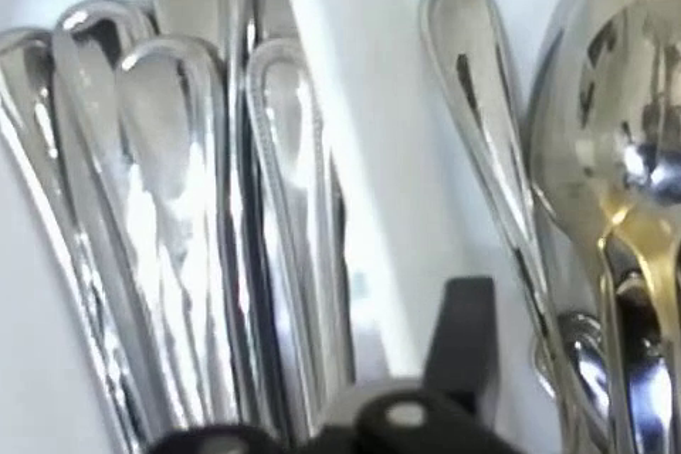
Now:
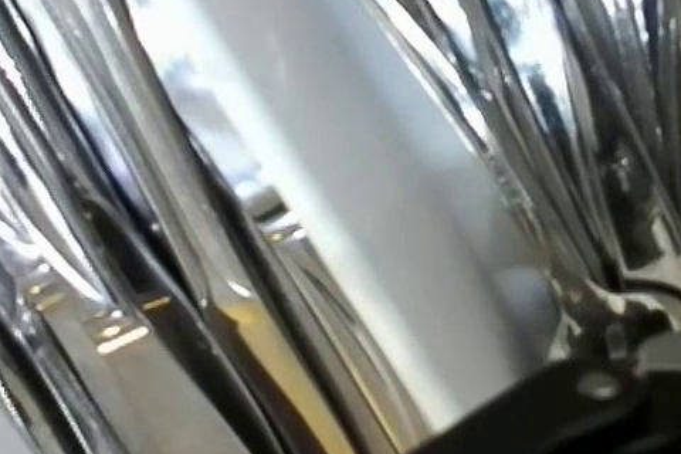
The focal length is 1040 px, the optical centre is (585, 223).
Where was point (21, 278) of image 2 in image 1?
out of view
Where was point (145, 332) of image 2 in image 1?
out of view
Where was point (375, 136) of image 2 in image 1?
hidden
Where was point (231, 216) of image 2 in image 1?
out of view
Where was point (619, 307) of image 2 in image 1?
out of view
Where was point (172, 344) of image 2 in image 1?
out of view
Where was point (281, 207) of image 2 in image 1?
out of view
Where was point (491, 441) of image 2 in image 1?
on the gripper
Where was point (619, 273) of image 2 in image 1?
out of view
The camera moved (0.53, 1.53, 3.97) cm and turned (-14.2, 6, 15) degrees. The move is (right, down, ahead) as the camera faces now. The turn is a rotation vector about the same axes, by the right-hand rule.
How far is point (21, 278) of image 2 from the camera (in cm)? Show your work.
Same point in image 1: out of view, so can't triangulate
Estimated depth ~ 19.2 cm
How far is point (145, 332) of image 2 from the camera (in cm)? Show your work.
Same point in image 1: out of view, so can't triangulate
Estimated depth ~ 19.6 cm
